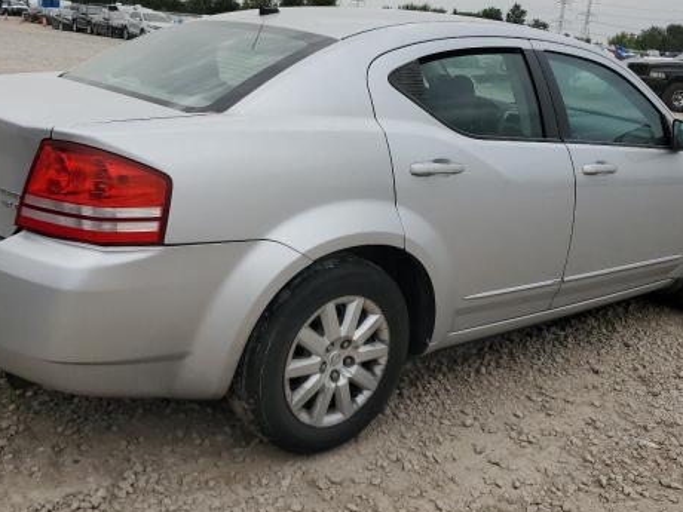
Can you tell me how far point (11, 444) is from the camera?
290 centimetres

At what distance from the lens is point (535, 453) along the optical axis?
318 cm

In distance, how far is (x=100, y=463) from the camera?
2844mm

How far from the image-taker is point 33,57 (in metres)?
22.5

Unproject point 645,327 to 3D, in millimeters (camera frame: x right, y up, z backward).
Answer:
(1708, -400, -4563)

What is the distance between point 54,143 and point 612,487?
2268 millimetres

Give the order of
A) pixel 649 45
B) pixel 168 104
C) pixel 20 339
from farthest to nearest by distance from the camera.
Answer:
pixel 649 45 → pixel 168 104 → pixel 20 339

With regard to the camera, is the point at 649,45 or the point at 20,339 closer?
the point at 20,339

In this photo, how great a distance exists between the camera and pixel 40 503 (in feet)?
8.56

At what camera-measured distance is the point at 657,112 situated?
4202 millimetres

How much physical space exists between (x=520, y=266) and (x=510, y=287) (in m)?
0.10

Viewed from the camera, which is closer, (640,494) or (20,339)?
(20,339)

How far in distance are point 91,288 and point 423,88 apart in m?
1.53

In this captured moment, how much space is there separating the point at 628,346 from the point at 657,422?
82 centimetres

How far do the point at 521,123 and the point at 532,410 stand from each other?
4.07 feet

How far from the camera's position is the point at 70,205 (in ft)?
7.81

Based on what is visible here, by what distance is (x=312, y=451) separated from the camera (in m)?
2.94

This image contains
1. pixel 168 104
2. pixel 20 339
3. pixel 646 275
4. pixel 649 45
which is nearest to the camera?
pixel 20 339

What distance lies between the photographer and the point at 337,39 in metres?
3.05

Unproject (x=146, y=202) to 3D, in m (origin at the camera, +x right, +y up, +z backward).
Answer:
(-0.57, 0.16, -2.37)

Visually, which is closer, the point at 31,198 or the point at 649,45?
the point at 31,198

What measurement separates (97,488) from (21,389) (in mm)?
753

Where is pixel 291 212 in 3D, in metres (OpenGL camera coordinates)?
(-0.16, 0.14, -2.64)
